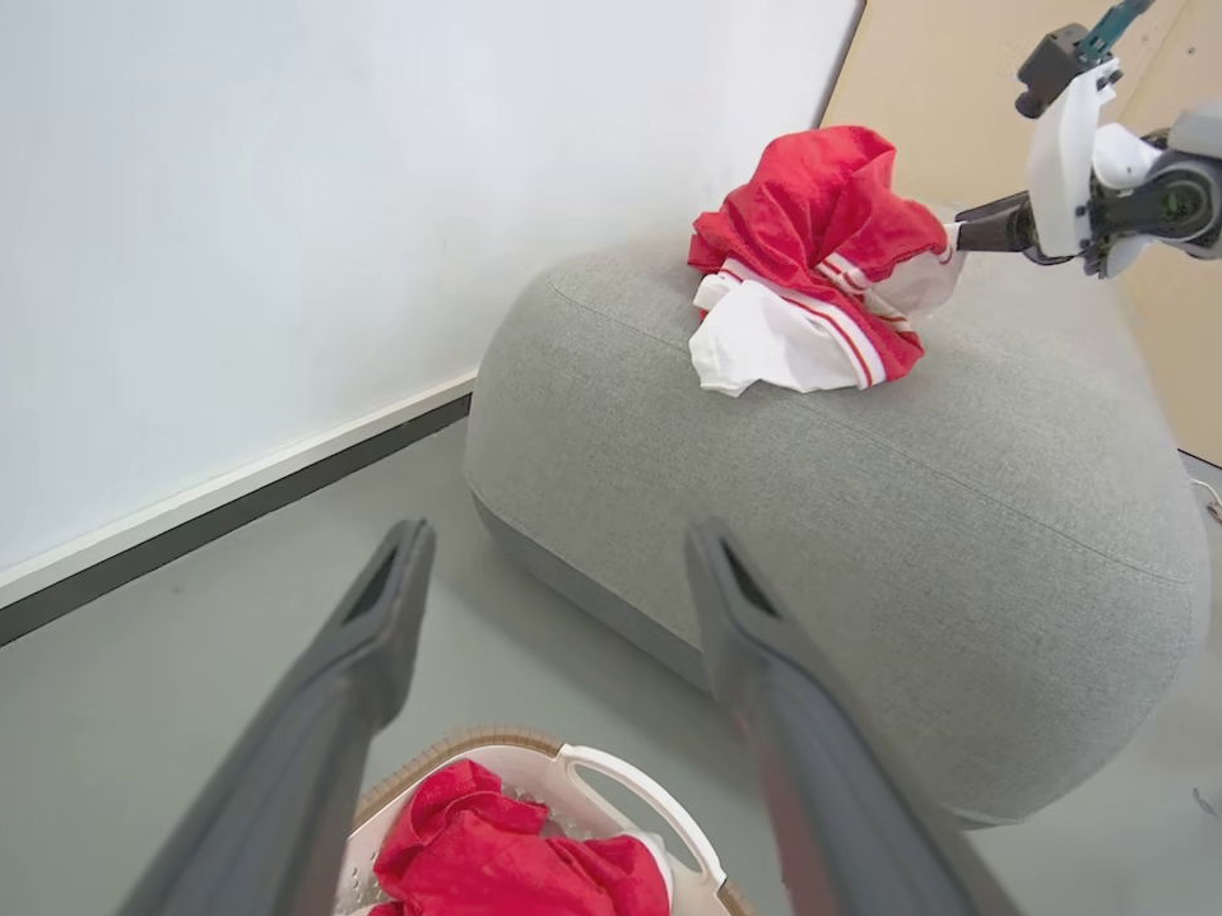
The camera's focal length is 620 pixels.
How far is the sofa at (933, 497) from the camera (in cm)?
41.7
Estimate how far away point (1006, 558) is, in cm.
37.1
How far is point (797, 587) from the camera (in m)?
0.437
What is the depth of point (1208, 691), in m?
0.759
